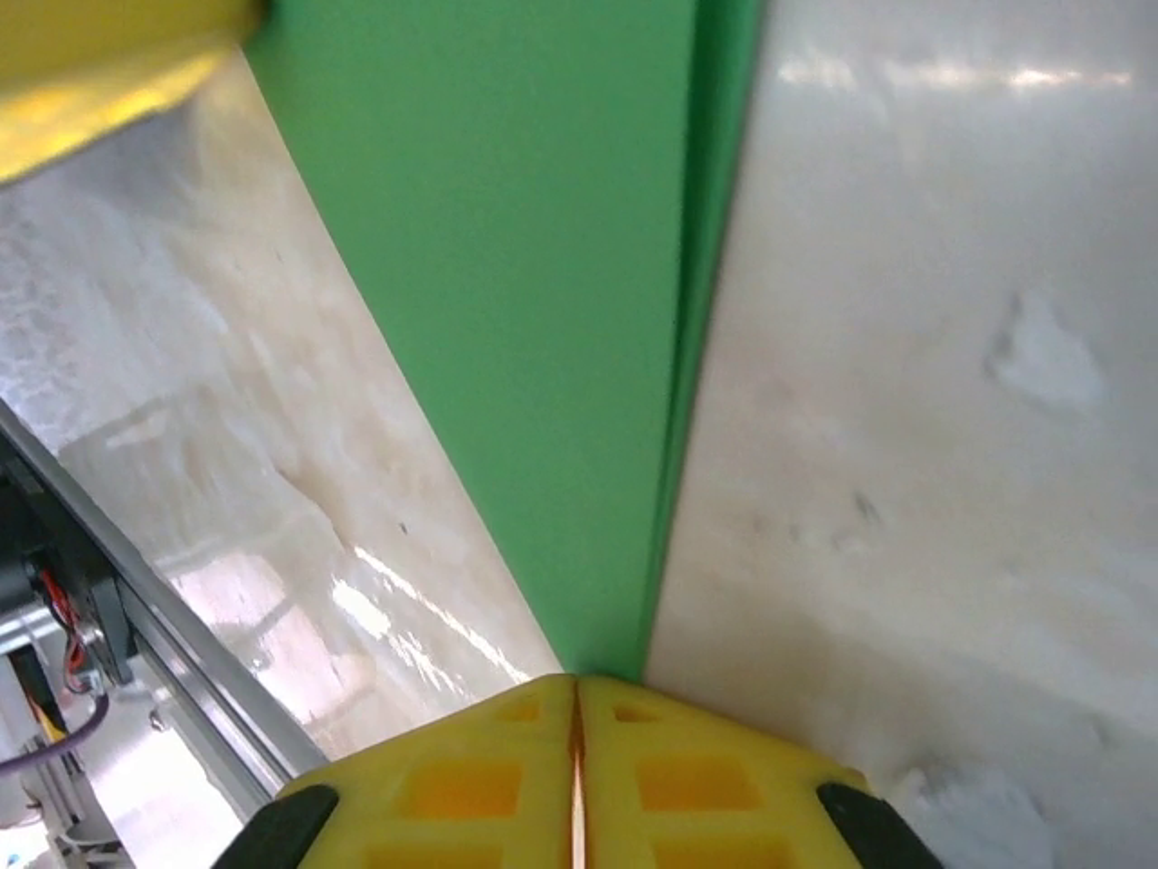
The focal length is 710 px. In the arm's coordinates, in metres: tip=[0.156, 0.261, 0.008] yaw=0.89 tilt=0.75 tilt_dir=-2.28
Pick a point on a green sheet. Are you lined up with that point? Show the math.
Green sheet: pixel (516, 163)
Going straight down, the gripper lands at: (590, 705)
Offset right in the image ≈ -0.009 m
Offset up in the image ≈ 0.068 m
Image right, in the arm's axes = (cos(yaw), sin(yaw)) = (cos(0.89), sin(0.89)) = (0.629, 0.777)
Image up, in the arm's axes = (-sin(yaw), cos(yaw)) = (-0.777, 0.629)
Move = offset right × image right + offset up × image up = -0.009 × (0.629, 0.777) + 0.068 × (-0.777, 0.629) = (-0.058, 0.036) m
Goal = tip + move = (0.156, 0.261) + (-0.058, 0.036) = (0.098, 0.297) m
Length of the move = √((-0.058)² + 0.036²) = 0.068 m
Lined up (within 0.02 m)? 0.068 ≥ 0.02, so no
